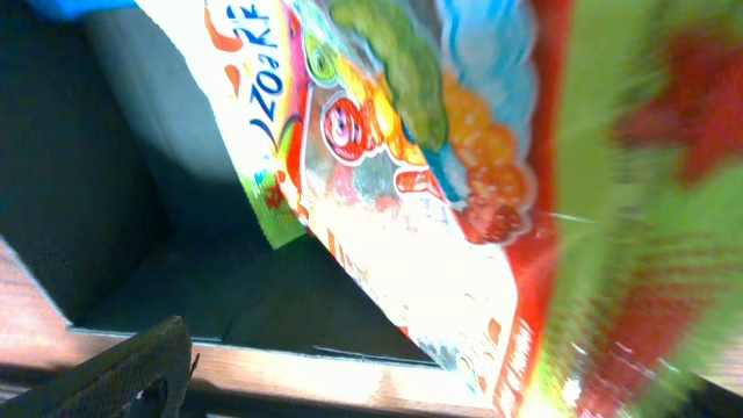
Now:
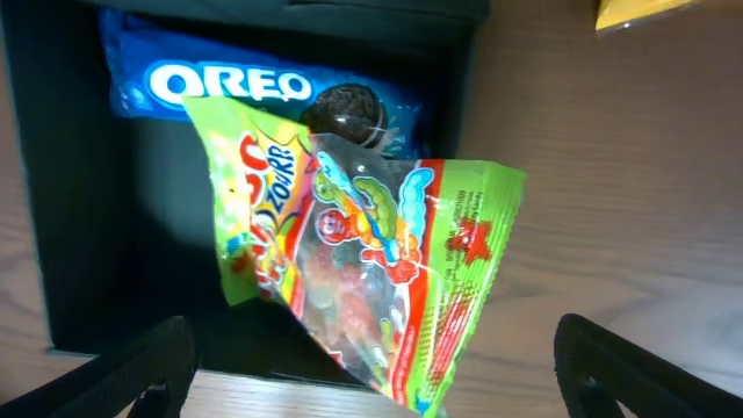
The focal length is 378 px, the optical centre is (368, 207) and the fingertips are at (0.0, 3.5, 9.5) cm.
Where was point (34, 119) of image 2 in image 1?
out of view
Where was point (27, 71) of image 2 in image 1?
out of view
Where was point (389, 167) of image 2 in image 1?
out of view
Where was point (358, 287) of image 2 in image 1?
[407, 240]
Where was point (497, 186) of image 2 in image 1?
out of view
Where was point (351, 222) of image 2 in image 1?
[368, 115]
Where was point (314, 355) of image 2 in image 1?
[380, 321]
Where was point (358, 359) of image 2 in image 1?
[432, 345]
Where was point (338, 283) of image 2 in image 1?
[374, 232]
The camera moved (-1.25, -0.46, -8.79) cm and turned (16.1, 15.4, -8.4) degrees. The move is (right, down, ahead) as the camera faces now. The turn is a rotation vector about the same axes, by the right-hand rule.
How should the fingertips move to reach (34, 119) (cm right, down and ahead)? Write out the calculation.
Same point in image 1: out of view, so can't triangulate
Depth: about 16.9 cm
Right of the camera: about -15.1 cm
Down from the camera: about -4.0 cm
Offset = (right, down, depth) - fingertips = (-15.1, -4.0, 16.9) - (0.0, 3.5, 9.5) = (-15.1, -7.5, 7.4) cm
Between the fingers? no
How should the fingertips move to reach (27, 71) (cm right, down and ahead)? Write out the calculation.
Same point in image 1: out of view, so can't triangulate
Depth: about 16.3 cm
Right of the camera: about -14.9 cm
Down from the camera: about -5.9 cm
Offset = (right, down, depth) - fingertips = (-14.9, -5.9, 16.3) - (0.0, 3.5, 9.5) = (-14.9, -9.4, 6.8) cm
Between the fingers? no
